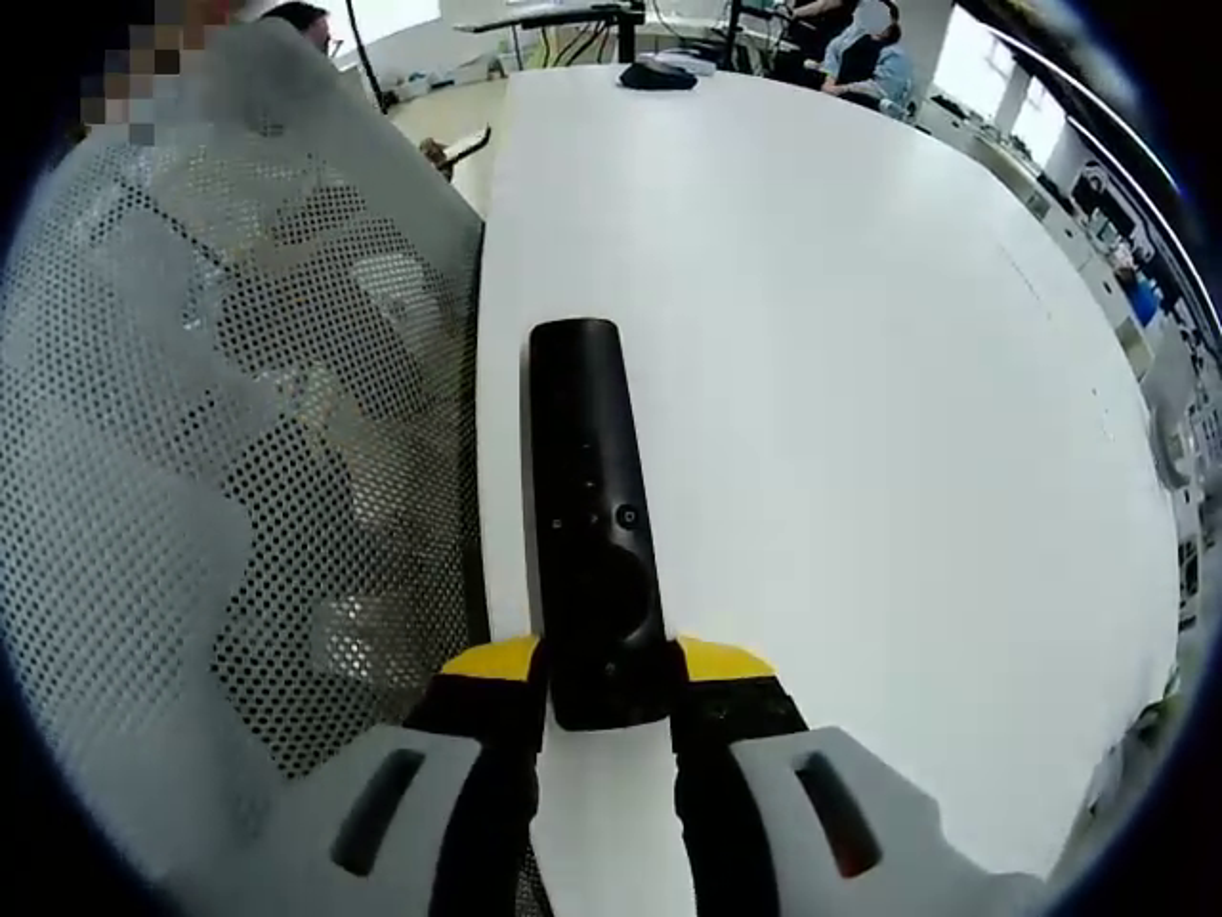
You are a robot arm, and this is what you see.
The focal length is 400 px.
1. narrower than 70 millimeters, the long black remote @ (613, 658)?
Yes
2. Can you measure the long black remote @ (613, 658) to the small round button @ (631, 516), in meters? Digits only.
0.046
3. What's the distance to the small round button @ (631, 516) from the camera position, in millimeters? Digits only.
129
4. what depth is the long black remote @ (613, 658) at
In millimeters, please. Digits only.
111
